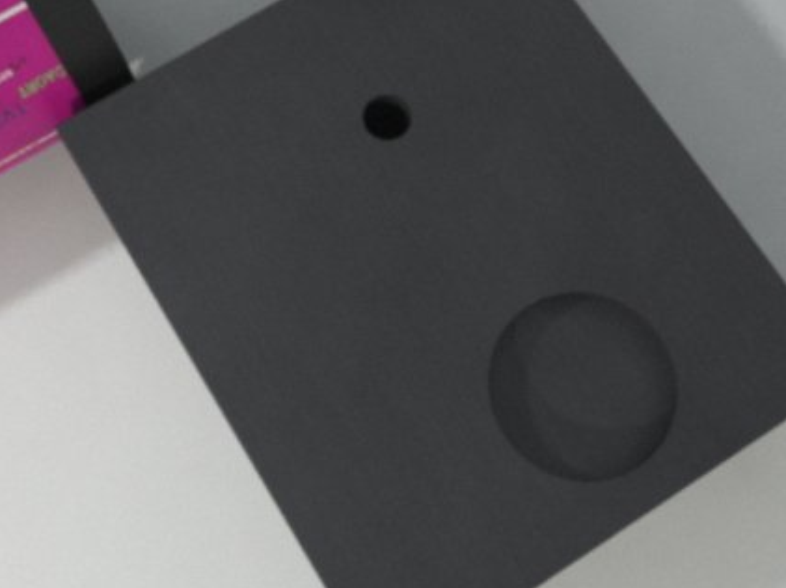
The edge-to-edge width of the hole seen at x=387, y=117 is 0.5 in.
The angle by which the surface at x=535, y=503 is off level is 0°.
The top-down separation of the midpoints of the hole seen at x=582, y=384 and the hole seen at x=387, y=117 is 3.3 in.
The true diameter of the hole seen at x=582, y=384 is 1.8 in.
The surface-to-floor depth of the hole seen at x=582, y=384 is 0.3 in.
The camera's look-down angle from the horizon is 78°.
